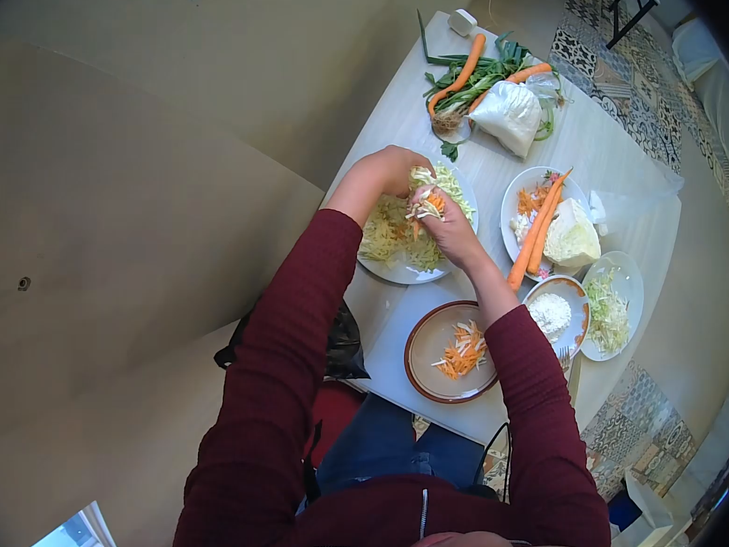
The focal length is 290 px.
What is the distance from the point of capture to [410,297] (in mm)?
497

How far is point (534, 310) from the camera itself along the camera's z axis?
448mm

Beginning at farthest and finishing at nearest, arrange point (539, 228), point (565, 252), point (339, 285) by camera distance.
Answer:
point (539, 228)
point (565, 252)
point (339, 285)

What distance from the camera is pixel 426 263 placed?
471 mm

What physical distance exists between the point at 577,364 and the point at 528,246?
30.6 centimetres

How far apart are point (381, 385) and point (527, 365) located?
0.296 metres

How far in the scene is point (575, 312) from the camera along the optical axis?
0.438m

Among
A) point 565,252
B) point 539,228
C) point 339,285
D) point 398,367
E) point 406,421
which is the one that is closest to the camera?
point 339,285

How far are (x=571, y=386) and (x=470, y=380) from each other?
279 mm

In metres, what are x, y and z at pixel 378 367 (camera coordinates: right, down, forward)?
(0.029, 0.176, 0.522)

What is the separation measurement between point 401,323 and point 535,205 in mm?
328

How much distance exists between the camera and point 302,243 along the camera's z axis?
29.0cm

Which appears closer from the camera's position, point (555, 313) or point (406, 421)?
point (555, 313)

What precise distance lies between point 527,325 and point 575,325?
0.733 feet

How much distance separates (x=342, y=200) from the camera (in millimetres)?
300

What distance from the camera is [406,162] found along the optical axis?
34.8 centimetres

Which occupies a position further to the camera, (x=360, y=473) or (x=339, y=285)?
(x=360, y=473)

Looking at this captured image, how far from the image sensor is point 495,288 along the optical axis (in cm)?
34.8

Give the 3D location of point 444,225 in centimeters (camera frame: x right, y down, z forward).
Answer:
(10.5, -6.3, 36.4)

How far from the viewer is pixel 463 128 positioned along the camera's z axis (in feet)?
1.502

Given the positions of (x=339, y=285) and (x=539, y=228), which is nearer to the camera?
(x=339, y=285)

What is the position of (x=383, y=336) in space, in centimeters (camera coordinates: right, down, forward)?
(3.5, 11.4, 51.6)

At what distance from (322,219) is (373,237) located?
0.173 metres
